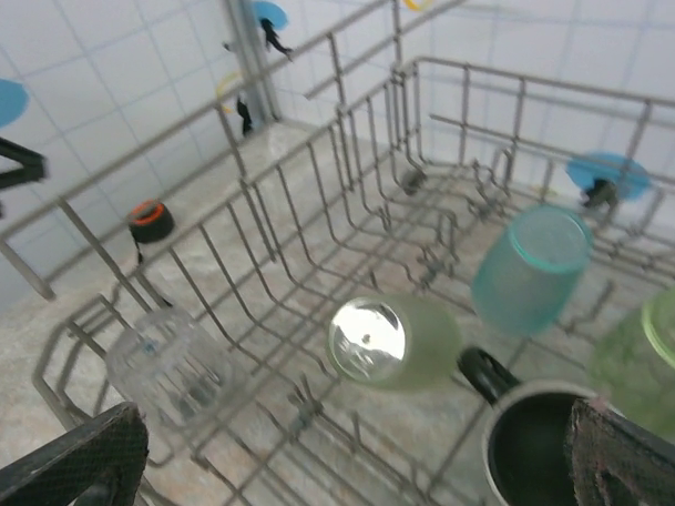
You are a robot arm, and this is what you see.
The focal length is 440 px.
Q1. How far should the end effector advance along its axis to be level with the black mug?
A1. 91 mm or so.

Q2. Tell me the horizontal and vertical moves to align the end effector with the black mug.
A2. About 94 mm to the right and 127 mm down.

